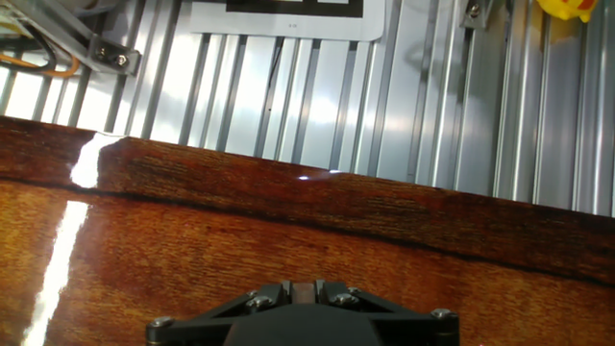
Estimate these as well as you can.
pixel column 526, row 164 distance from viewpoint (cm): 44.3
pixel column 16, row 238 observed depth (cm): 44.0
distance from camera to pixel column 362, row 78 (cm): 46.4
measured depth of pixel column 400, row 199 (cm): 43.8
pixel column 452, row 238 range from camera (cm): 43.0
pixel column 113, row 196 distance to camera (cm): 44.6
